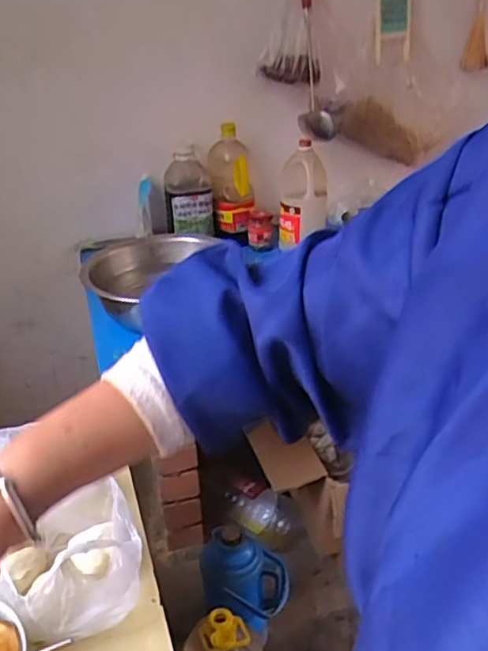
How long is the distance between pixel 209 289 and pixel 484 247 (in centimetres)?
20.4

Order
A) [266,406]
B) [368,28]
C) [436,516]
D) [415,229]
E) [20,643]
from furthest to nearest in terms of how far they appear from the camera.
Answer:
[368,28], [20,643], [266,406], [415,229], [436,516]

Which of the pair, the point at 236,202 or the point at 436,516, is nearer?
the point at 436,516

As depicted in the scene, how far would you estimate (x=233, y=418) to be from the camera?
1.362 feet

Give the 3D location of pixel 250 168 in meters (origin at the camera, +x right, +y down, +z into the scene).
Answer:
(0.015, -0.387, 1.585)

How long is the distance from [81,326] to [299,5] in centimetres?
98.7

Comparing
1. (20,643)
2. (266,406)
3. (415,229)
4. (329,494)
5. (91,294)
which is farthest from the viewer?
(329,494)

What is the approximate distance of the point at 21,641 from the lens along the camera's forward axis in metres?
0.65

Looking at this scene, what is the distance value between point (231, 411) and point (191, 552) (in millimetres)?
1321

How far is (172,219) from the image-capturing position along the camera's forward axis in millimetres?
1610

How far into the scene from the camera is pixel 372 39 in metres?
1.58

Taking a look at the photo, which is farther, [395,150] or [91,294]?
[395,150]

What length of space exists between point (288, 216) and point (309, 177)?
0.329 ft

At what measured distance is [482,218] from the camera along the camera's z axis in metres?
0.27

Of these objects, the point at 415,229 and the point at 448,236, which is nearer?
the point at 448,236

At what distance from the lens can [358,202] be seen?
1743 millimetres

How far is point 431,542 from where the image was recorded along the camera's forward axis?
26.9cm

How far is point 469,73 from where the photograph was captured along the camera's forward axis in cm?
167.1

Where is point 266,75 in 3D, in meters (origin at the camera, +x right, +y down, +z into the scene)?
(0.053, -0.586, 1.521)

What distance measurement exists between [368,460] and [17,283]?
4.802 ft

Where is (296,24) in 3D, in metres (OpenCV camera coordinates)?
(0.121, -0.696, 1.511)

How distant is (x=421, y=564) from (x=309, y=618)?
1.32 metres

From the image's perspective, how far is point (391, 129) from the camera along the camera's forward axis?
1677mm
